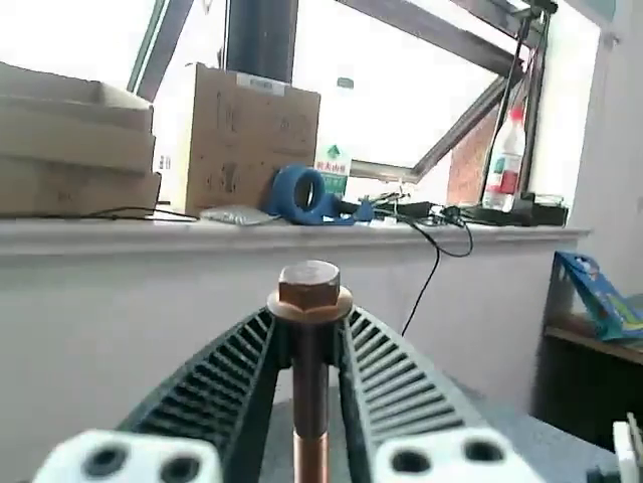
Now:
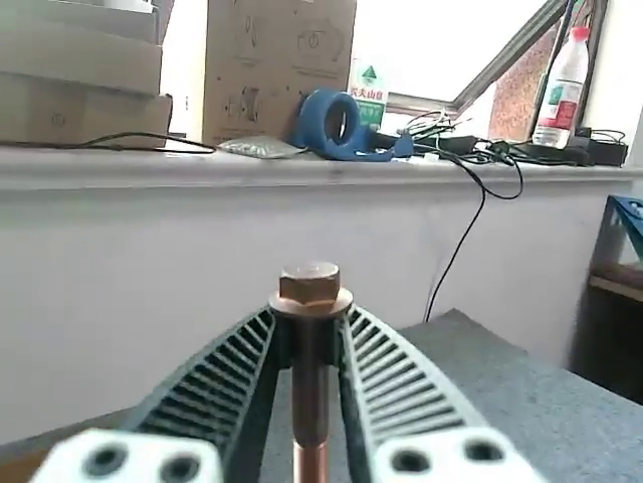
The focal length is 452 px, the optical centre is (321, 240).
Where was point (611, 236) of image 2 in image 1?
[560, 289]
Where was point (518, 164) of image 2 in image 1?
[468, 226]
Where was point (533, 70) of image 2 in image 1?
[483, 142]
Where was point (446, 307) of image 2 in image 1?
hidden
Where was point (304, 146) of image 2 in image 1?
[277, 213]
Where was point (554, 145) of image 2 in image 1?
[500, 208]
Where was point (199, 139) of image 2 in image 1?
[184, 208]
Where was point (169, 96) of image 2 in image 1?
[158, 173]
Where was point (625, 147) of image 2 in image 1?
[565, 209]
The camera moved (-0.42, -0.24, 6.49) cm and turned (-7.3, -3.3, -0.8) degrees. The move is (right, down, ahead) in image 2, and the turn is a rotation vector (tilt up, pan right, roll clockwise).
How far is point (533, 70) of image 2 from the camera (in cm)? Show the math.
In image 1: (483, 142)
Lens distortion: small
Without the rotation = (483, 142) rotated by (7.3, 3.3, 0.8) degrees = (522, 79)
Parallax in x = 522 - 533 = -11 px
Pixels from centre = 522 - 321 = 201 px
Depth = (focal length × move right - pixels from centre × move ahead) / parallax = (452 × (-0.42) - 201 × 6.49) / (-11) = (-189.84 - 1304.49) / (-11) = -1494.33 / (-11) = 135.8 cm
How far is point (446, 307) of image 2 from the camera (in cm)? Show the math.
In image 1: hidden, so can't triangulate
Depth ≈ 79.1 cm
